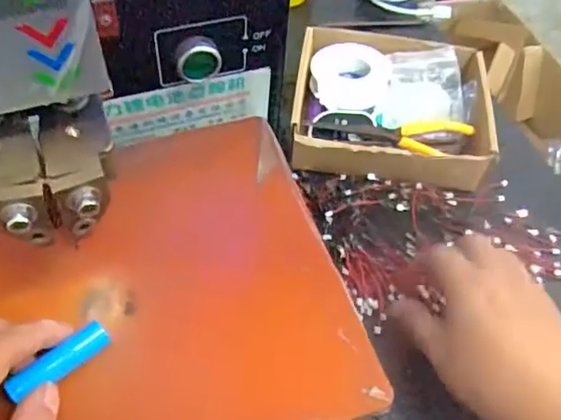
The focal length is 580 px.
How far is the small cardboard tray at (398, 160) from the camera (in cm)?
51.4
